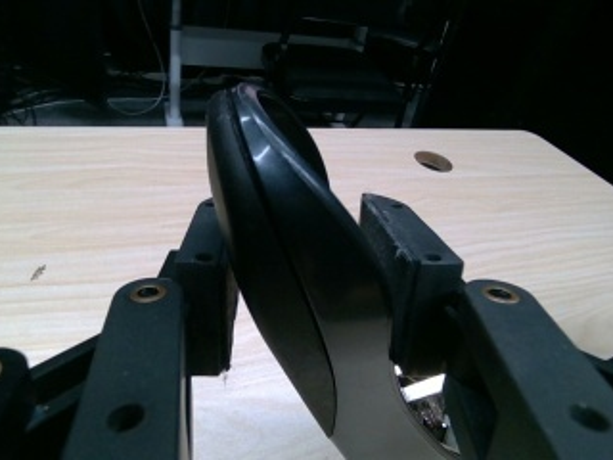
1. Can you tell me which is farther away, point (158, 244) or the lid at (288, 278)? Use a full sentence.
Given point (158, 244) and the lid at (288, 278), the farther one from the lens is point (158, 244).
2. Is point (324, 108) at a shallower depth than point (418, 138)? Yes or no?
no
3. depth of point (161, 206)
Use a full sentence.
From where the picture was taken, point (161, 206) is about 14.3 inches away.
